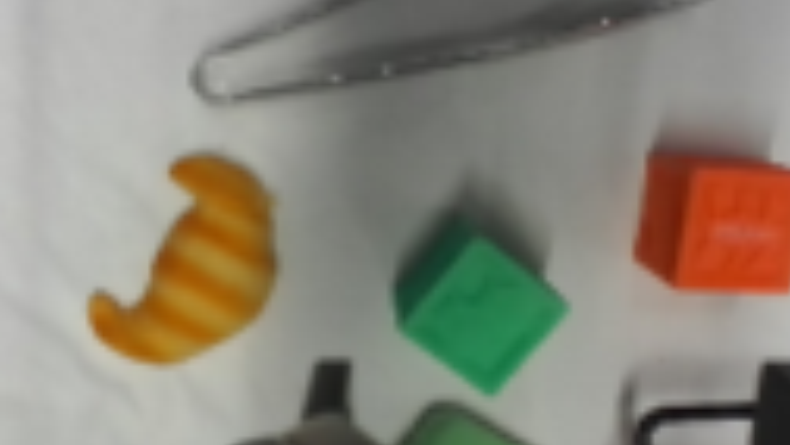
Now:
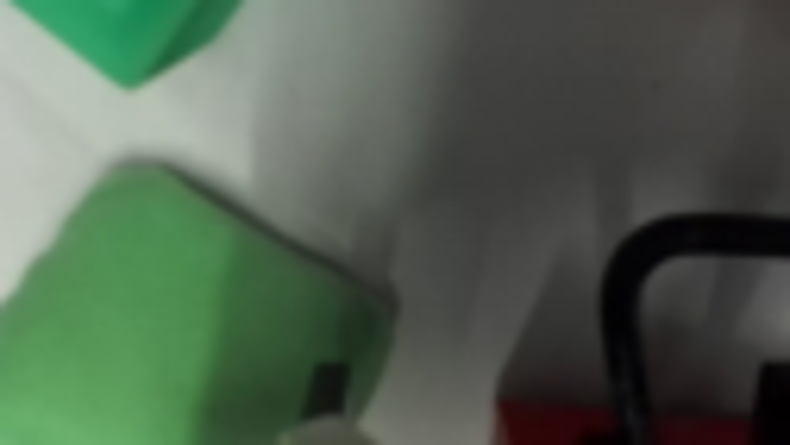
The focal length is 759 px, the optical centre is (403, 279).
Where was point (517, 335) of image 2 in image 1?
out of view
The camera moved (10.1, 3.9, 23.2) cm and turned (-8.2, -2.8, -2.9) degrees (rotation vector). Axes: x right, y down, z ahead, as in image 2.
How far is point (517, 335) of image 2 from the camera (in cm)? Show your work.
Match in image 1: out of view, so can't triangulate
Depth ~ 20.0 cm
